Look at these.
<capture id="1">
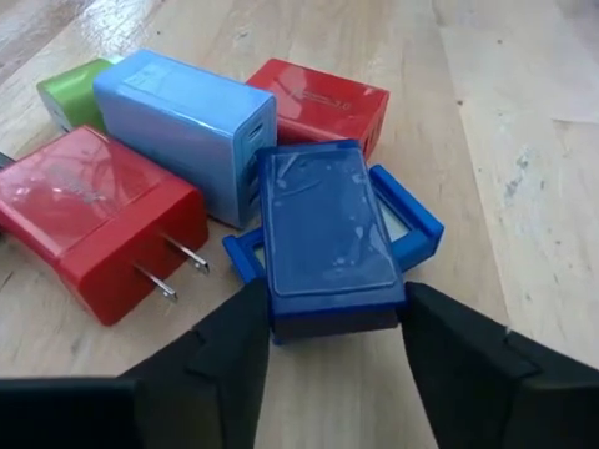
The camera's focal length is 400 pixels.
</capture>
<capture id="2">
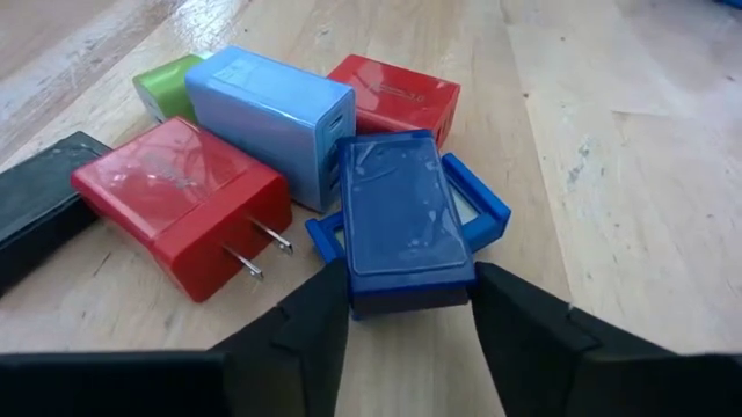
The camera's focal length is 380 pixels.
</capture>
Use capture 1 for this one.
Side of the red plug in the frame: left.
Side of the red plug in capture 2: left.
